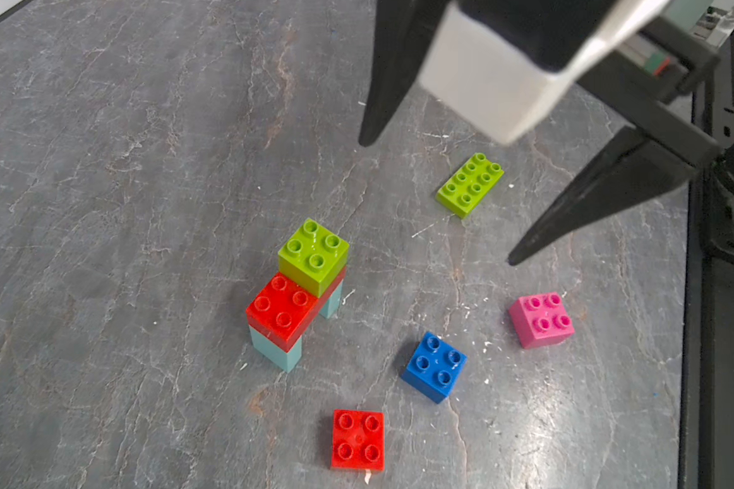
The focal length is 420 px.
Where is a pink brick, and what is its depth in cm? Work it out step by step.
Location: (541, 319)
Edges: (515, 328), (565, 311)
Size in pixels = √((565 - 515)² + (328 - 311)²) = 53 px
Real size ≈ 3.8 cm
Distance = focal length × real size / size in pixels = 420 × 3.8 / 53 = 30.1 cm
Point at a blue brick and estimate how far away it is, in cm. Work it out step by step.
Location: (435, 366)
Edges: (419, 390), (450, 345)
Size in pixels = √((450 - 419)² + (390 - 345)²) = 55 px
Real size ≈ 3.6 cm
Distance = focal length × real size / size in pixels = 420 × 3.6 / 55 = 27.5 cm
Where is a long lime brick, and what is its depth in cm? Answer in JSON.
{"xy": [477, 177], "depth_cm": 38.1}
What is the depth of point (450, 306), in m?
0.329
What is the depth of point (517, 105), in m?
0.099
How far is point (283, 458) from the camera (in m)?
0.269
